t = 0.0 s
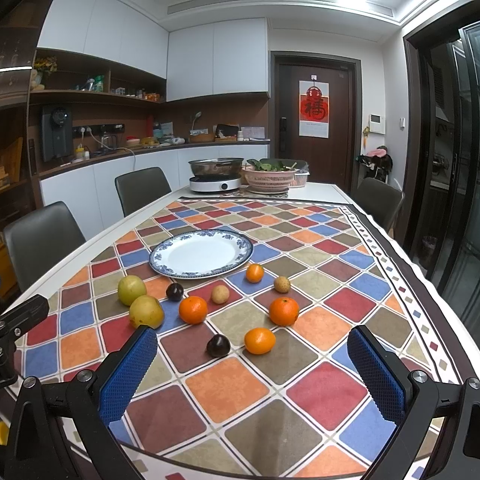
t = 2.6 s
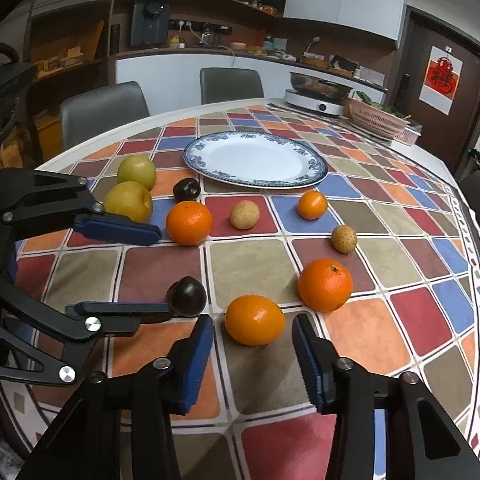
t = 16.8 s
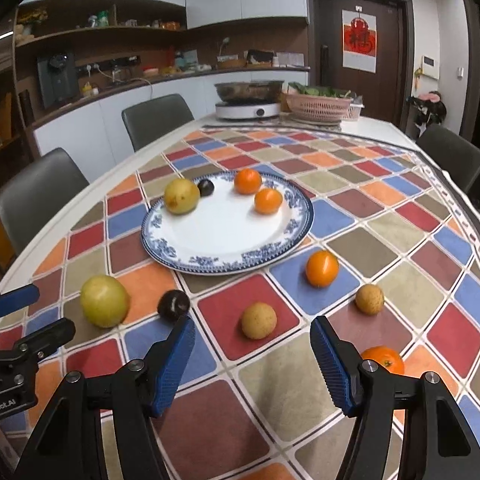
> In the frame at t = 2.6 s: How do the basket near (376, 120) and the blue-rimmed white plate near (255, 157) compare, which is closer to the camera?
blue-rimmed white plate
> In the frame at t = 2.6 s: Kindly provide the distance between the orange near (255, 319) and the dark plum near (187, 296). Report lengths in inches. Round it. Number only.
2
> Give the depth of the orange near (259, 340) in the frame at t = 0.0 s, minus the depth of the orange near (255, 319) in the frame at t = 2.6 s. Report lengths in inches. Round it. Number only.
5
